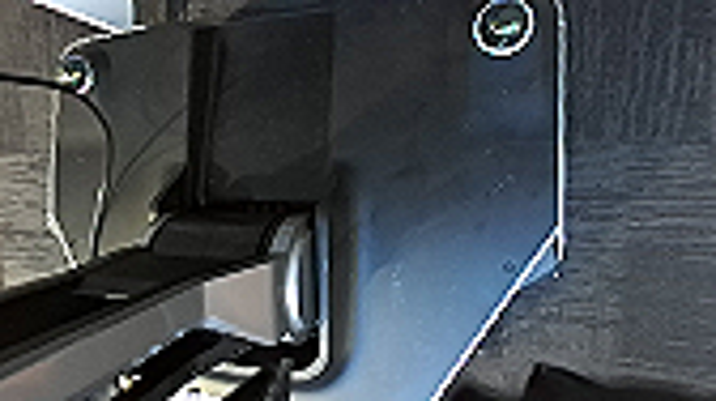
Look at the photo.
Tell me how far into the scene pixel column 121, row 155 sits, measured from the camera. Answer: ~49.5 cm.
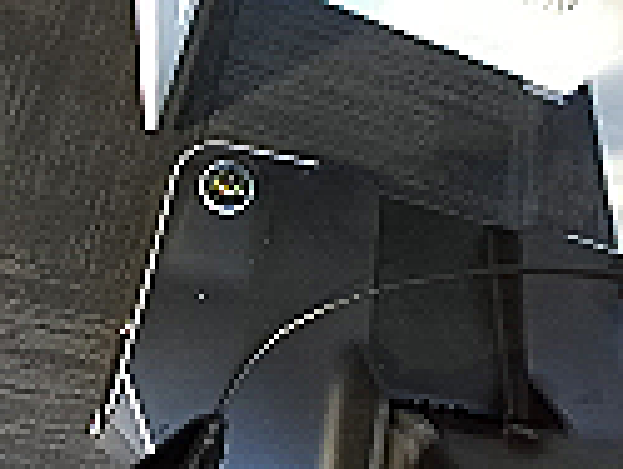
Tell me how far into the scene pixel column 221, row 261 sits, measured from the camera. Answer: ~42.2 cm.
